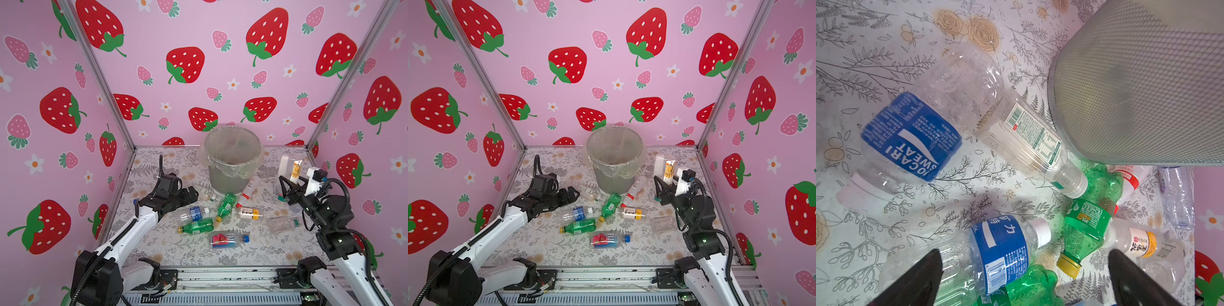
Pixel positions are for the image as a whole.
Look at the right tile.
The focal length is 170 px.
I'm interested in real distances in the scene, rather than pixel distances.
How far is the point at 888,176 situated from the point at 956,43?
165 mm

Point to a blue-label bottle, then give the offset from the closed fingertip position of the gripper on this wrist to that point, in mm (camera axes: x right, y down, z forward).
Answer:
[997, 251], offset (-23, 32, 67)

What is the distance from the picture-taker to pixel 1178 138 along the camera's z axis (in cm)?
16.2

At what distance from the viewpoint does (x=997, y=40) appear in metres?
0.245

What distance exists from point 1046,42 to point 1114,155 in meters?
0.200

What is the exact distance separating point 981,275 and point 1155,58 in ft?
0.762

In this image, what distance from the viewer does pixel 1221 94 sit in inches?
4.77

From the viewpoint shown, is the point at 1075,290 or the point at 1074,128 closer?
the point at 1074,128

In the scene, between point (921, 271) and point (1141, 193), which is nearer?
point (921, 271)

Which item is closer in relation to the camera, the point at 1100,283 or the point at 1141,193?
the point at 1100,283

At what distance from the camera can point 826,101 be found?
0.161m

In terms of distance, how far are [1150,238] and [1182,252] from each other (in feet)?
0.572

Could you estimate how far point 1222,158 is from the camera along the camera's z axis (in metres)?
0.150

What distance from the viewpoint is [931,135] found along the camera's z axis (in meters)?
0.140

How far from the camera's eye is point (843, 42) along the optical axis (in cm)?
17.0

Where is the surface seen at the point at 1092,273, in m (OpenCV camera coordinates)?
(0.132, 0.205, 0.297)

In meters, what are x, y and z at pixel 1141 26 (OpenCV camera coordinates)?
(0.105, -0.102, 0.148)

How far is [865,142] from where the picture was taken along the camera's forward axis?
130 millimetres
